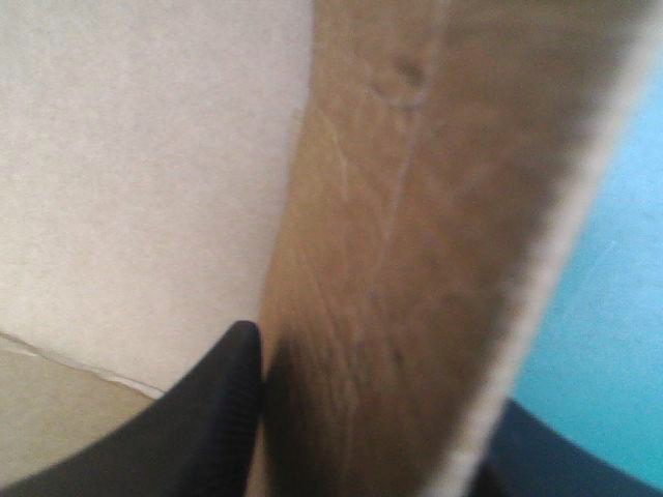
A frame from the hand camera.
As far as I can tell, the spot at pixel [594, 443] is 158 mm from the camera.
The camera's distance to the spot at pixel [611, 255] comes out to 143 mm.
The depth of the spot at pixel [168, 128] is 146 mm.
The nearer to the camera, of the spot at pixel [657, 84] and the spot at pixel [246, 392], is the spot at pixel [246, 392].
